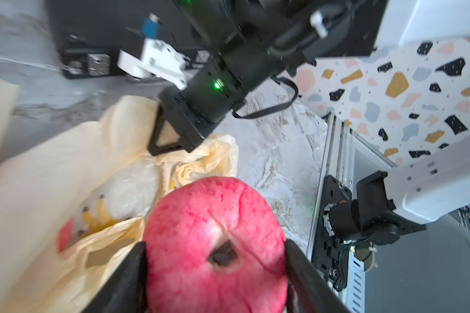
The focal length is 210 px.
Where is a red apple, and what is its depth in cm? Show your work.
Pixel: (213, 235)
Endpoints: (146, 245), (284, 245)
Size in pixels = 284 - 146 = 138 px
True size ≈ 5.4 cm
Distance from the camera = focal length * true size / size in pixels = 210 * 5.4 / 138 = 8.2 cm
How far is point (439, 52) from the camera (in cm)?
43.4
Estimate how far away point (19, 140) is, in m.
0.283
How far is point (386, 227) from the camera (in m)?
0.314
